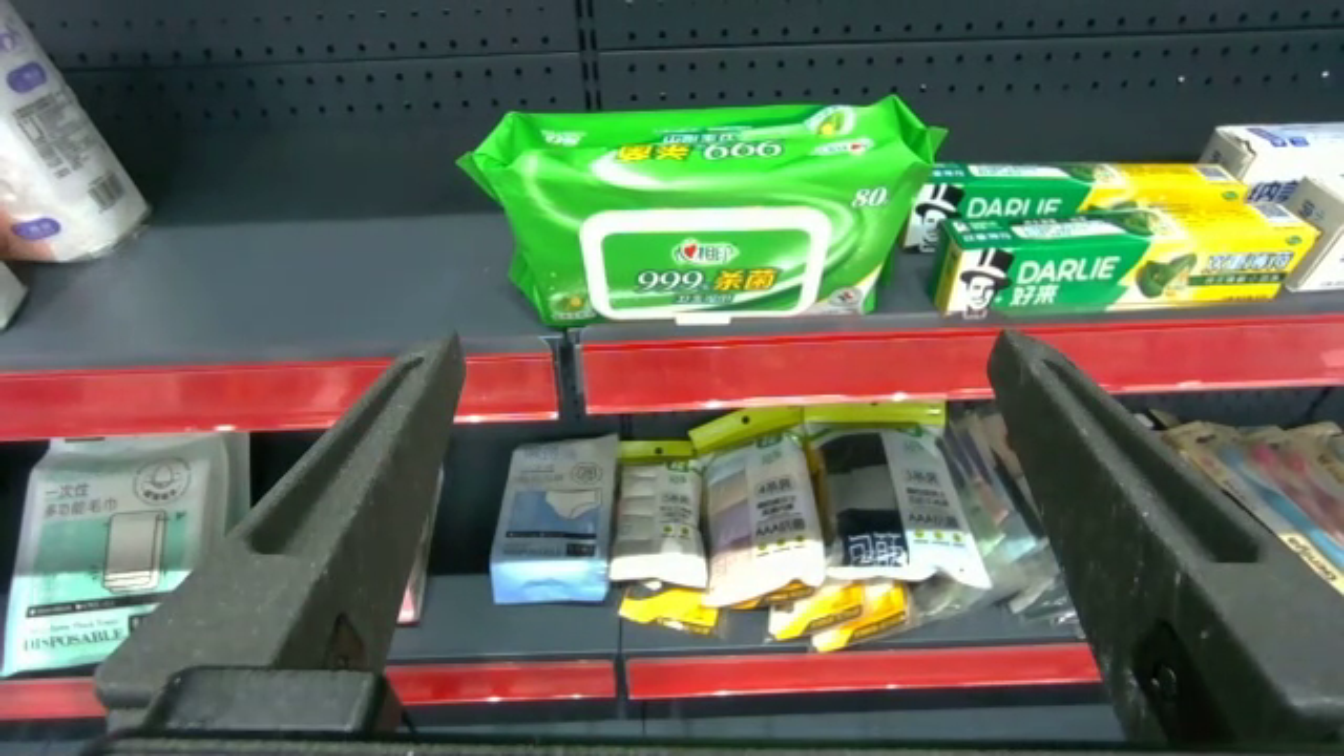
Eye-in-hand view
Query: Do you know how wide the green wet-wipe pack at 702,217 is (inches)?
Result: 4.1 inches.
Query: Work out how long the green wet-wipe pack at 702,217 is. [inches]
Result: 7.2 inches.
